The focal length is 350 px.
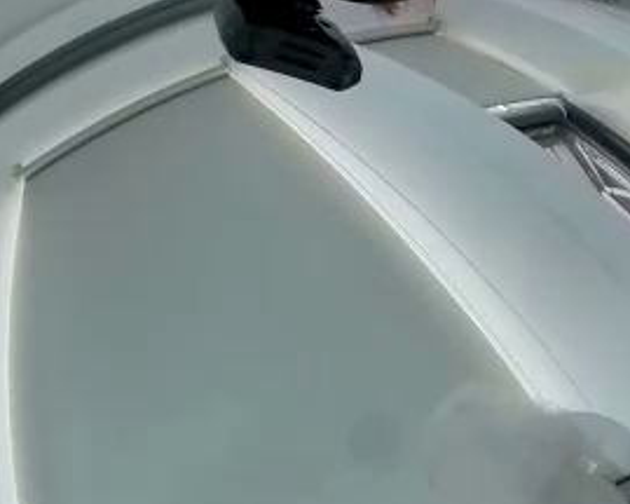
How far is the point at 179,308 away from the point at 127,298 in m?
0.115

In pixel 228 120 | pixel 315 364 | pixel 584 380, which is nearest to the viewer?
pixel 584 380

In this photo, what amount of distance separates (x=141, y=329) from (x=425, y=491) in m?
0.483

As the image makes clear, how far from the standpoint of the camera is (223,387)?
0.441m

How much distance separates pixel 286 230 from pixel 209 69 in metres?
0.825

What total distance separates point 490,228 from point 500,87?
33.40 inches

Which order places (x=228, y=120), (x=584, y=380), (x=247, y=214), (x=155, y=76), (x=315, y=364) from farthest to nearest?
1. (x=155, y=76)
2. (x=228, y=120)
3. (x=247, y=214)
4. (x=315, y=364)
5. (x=584, y=380)

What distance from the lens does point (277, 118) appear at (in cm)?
92.4

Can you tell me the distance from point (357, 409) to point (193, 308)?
0.999ft

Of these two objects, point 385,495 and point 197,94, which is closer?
point 385,495

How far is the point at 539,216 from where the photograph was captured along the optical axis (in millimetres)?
365

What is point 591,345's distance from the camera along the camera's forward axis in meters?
0.314

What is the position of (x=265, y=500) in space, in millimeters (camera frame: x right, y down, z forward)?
(-57, 279, 331)

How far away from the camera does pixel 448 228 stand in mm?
497

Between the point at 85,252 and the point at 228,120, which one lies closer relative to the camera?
the point at 85,252

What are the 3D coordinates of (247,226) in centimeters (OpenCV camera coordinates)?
(-12.2, -4.9, 65.8)

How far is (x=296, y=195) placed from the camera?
70.1 cm

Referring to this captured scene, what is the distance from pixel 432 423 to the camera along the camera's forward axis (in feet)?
1.250

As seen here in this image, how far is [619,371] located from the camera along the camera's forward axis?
28.4 centimetres

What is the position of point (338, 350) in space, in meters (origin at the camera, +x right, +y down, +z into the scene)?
(0.032, 0.130, 0.464)

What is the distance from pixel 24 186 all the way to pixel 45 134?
0.174 meters

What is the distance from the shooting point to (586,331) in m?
0.320

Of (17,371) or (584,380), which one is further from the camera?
(17,371)
